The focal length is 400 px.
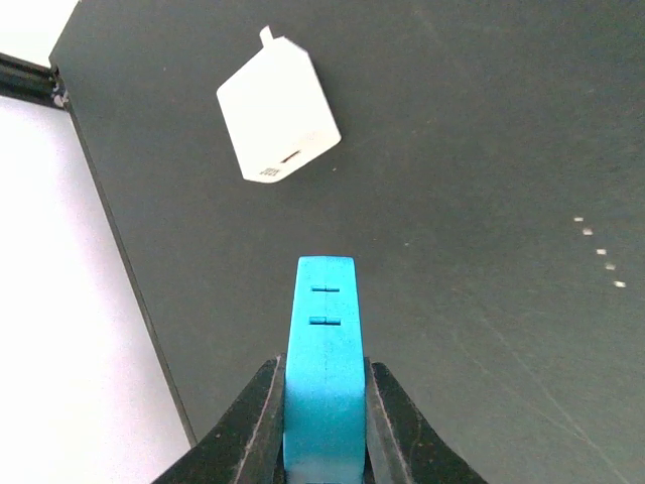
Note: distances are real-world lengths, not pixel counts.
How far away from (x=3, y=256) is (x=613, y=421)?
399 millimetres

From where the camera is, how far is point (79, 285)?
0.341 m

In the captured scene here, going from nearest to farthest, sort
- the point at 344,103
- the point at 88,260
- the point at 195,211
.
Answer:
the point at 344,103 → the point at 195,211 → the point at 88,260

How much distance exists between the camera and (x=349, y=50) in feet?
0.643

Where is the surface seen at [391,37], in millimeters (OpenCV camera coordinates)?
(32, -97, 184)

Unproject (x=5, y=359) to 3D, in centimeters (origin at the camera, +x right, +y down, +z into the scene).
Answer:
(-22.4, 8.1, 27.6)

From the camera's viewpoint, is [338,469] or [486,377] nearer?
[338,469]

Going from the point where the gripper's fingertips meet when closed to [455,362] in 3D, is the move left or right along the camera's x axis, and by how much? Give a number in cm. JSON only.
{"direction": "right", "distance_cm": 5.7}

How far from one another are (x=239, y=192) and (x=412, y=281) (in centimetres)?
11.9

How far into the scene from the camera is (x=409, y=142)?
181mm

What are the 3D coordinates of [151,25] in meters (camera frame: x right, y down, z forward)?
(-0.124, -0.159, 0.283)

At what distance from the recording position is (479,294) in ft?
0.544

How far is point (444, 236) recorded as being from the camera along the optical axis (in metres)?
0.173

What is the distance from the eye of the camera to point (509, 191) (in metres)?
0.158

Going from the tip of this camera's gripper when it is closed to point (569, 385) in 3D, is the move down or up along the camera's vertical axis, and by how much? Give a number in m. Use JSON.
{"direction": "down", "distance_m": 0.020}

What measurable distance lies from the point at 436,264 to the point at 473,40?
9.6 centimetres

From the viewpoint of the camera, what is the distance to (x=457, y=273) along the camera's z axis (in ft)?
0.560

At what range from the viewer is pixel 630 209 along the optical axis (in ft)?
0.451

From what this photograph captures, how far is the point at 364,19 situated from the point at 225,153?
111 millimetres

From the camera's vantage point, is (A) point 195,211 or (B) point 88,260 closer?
(A) point 195,211

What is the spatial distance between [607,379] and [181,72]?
28.8cm

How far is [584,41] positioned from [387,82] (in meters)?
0.078

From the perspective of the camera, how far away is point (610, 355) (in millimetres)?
142

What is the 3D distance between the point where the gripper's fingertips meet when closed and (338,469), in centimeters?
2.1

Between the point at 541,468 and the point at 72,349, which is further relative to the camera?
the point at 72,349

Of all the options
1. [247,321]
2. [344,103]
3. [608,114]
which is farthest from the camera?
[247,321]

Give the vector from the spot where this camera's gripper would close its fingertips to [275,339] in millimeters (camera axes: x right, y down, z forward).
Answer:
(-28, 21, 131)
